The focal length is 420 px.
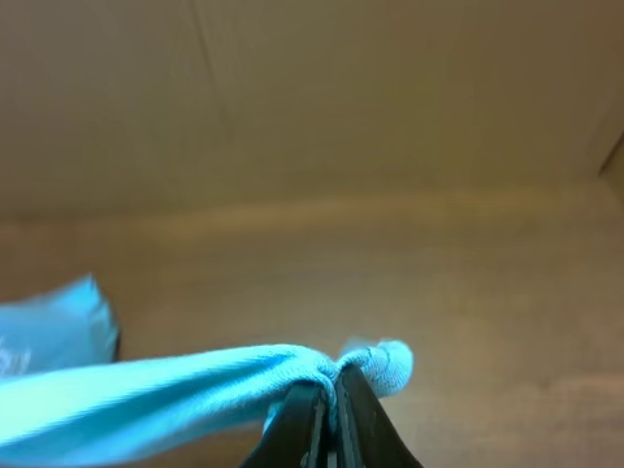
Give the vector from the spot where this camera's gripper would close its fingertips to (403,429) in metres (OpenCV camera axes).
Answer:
(0.116, 0.220, 0.448)

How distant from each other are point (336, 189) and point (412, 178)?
14.1 cm

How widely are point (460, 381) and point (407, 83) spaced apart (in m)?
0.428

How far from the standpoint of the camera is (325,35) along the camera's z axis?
1.784ft

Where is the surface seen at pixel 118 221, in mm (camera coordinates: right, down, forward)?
(-361, -23, 805)

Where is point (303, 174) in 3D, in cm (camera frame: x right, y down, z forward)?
(-1.4, -10.4, 74.4)

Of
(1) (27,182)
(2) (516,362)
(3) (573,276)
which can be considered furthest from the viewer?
(1) (27,182)

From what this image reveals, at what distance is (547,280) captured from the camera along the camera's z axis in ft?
2.144

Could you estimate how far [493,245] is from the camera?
70.2cm

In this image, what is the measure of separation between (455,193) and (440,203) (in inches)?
1.62

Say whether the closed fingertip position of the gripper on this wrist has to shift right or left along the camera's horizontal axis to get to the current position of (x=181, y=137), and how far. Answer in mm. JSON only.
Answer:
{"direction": "left", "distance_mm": 208}

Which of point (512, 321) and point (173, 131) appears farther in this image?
point (173, 131)

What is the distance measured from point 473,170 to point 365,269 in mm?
273

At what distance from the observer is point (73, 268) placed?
2.444 feet

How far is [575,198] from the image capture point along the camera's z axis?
74.6 cm

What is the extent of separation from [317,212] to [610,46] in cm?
50.9

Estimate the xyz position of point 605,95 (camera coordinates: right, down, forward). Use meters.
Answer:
(0.454, -0.214, 0.626)

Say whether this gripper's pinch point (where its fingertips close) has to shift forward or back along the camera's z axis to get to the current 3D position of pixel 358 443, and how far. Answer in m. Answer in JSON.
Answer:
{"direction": "back", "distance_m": 0.036}

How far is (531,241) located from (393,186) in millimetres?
256

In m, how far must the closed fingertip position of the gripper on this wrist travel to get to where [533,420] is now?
0.564

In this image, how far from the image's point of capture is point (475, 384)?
0.568 metres

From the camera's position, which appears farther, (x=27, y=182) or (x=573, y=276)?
(x=27, y=182)

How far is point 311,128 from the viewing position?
66.2cm

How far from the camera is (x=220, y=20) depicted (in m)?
0.524

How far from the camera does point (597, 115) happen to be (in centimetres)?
65.5

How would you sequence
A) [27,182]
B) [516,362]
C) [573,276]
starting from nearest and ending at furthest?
1. [516,362]
2. [573,276]
3. [27,182]

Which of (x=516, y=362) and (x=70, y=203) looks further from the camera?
(x=70, y=203)
